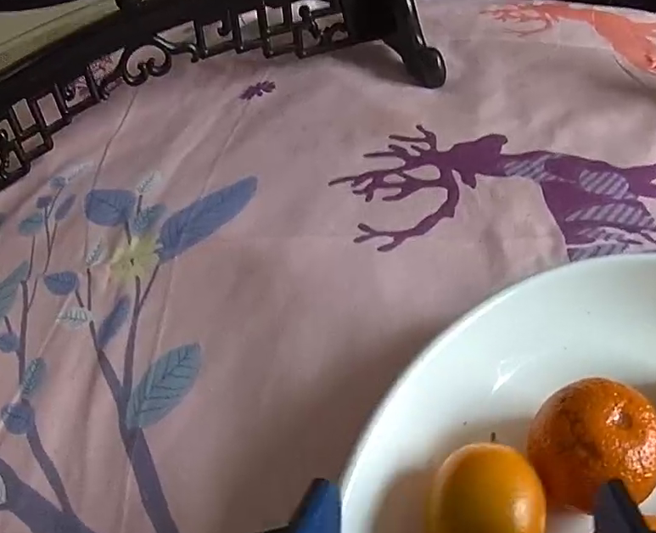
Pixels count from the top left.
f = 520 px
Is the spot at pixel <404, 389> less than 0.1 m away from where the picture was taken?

No

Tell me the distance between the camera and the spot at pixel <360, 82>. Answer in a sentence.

I'd say 0.355 m.

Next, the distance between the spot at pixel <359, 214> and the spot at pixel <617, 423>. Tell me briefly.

Around 0.159 m.

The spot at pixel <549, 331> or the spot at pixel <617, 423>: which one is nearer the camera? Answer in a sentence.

The spot at pixel <617, 423> is closest.

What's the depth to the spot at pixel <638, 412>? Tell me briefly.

0.130 m, roughly.

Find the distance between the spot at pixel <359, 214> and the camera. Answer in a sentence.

That's 0.254 m.

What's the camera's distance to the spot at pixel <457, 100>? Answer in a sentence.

Its depth is about 0.330 m.

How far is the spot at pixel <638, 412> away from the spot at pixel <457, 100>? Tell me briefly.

~0.253 m

